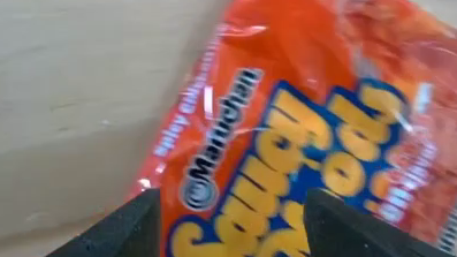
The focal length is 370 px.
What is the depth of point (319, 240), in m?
0.093
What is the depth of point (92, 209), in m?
0.141
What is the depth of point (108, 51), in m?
0.140
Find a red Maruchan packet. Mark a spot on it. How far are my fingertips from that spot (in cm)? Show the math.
Where the fingertips would meet: pixel (234, 204), depth ≈ 11.0 cm
Red Maruchan packet: pixel (347, 99), depth ≈ 12.5 cm
Forward = object depth − fingertip depth = 12.5 − 11.0 = 1.5 cm
Right of the fingertips ≈ 3.9 cm
Down from the fingertips ≈ -3.2 cm
Total distance = √(forward² + right² + down²) = √(1.5² + 3.9² + (-3.2)²) = 5.3 cm
